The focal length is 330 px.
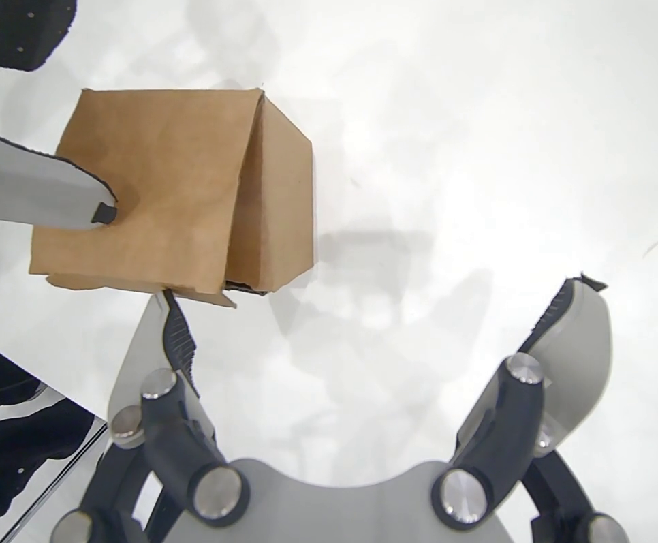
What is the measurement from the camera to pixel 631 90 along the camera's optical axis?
0.166 meters

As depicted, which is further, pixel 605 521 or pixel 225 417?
pixel 225 417

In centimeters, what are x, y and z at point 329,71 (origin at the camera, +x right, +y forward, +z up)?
(-0.2, 19.4, 12.0)

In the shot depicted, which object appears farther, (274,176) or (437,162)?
(437,162)

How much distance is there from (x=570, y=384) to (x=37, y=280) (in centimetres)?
34.0

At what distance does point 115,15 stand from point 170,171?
0.189 meters

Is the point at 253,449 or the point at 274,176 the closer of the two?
the point at 274,176

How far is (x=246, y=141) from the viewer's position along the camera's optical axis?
0.111m

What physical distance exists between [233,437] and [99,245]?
0.191m

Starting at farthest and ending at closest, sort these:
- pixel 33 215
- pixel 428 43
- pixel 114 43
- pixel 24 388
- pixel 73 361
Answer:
1. pixel 24 388
2. pixel 73 361
3. pixel 114 43
4. pixel 428 43
5. pixel 33 215

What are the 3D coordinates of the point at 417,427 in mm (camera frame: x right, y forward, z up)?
(59, 222, -110)

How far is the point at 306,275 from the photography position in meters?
0.217

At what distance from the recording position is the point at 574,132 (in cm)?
17.6

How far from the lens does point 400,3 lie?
0.181 metres

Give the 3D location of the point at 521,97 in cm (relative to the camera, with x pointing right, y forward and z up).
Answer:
(11.0, 17.8, 10.1)

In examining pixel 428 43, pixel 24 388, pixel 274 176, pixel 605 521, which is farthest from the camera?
pixel 24 388

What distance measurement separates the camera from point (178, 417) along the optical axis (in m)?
0.074

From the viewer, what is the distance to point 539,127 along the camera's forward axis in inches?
7.03

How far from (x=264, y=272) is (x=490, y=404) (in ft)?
0.315

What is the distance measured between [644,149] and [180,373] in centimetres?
25.8

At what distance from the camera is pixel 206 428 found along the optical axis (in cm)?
8.1

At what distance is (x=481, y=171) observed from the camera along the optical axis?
188 mm

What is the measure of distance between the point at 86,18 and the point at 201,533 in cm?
30.5
